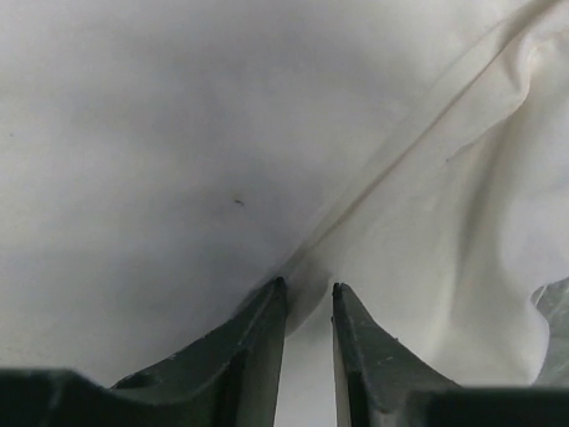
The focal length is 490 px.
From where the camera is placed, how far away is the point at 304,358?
172mm

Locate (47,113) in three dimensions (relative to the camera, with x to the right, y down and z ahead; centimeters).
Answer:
(-5.4, -2.3, 11.6)

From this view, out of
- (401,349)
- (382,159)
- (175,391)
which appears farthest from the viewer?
(382,159)

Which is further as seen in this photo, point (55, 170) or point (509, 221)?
point (509, 221)

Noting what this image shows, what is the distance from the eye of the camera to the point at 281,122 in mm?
133

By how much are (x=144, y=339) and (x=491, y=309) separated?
0.133 m

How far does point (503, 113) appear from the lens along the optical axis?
0.150 metres

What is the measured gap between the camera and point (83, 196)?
4.90 inches

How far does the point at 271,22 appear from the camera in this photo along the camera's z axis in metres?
0.123

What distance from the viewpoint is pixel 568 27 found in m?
0.150

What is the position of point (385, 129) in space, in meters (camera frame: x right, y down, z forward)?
(0.030, -0.025, 0.145)

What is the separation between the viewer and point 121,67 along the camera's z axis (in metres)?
0.116

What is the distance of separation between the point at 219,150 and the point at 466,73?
7.9 cm

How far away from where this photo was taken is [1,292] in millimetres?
127

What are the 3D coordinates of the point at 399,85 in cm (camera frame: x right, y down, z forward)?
(3.4, -3.7, 14.1)

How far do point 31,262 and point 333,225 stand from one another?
83mm

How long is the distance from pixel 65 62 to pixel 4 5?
0.048 feet

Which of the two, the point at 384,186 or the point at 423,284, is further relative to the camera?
the point at 423,284

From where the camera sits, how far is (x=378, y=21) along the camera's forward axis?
13.1cm

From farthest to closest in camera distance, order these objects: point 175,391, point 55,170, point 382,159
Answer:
point 382,159 > point 55,170 > point 175,391

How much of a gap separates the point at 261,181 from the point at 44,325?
70mm

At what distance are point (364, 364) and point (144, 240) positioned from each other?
0.244 feet

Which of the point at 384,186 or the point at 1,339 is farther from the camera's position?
the point at 384,186
